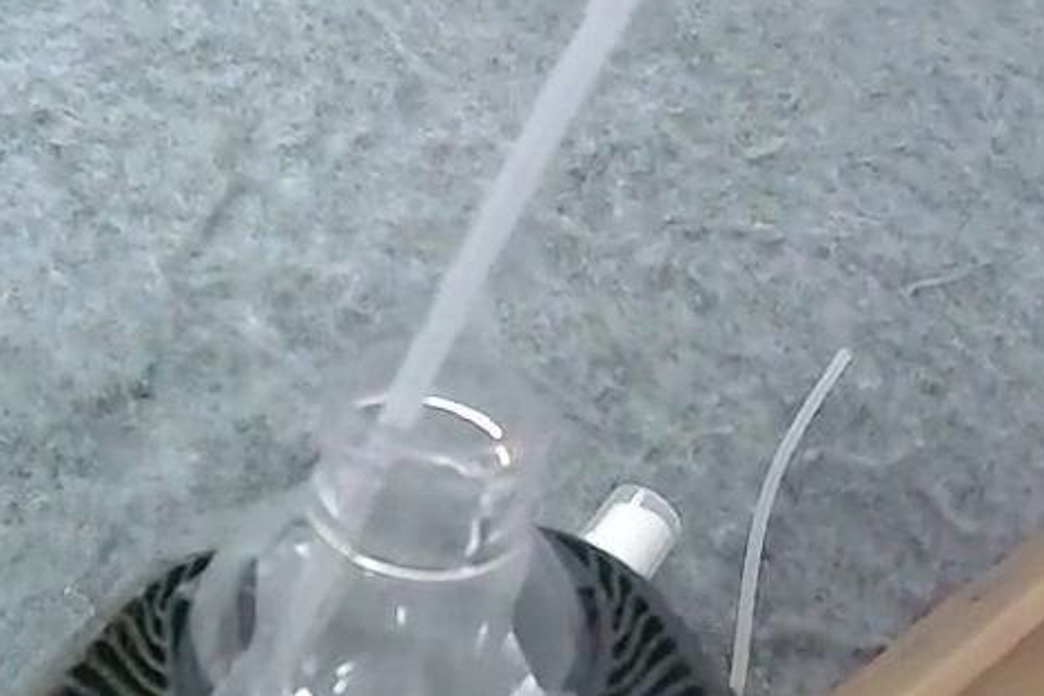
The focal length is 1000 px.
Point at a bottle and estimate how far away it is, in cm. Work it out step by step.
Position in the image: (322, 626)
Endpoints: (186, 634), (578, 651)
Span in the image = √((578 - 186)² + (651 - 634)²) = 392 px
Actual span ≈ 4.3 cm
Distance from the camera = focal length × actual span / span in the image = 1000 × 4.3 / 392 = 11.0 cm
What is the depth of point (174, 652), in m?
0.11
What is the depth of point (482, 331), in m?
0.25
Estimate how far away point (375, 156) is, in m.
0.27
